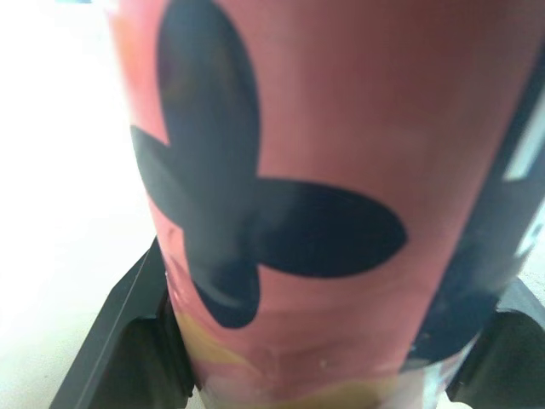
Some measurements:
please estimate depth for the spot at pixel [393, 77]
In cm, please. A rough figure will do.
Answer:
4 centimeters
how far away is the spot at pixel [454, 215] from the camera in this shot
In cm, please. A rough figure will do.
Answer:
5 centimeters
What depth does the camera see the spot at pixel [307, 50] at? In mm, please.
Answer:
36 millimeters
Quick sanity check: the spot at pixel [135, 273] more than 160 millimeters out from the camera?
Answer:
No
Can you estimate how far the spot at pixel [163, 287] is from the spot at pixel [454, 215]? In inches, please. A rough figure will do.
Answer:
2 inches
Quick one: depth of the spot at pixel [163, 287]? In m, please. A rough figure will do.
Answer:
0.06 meters
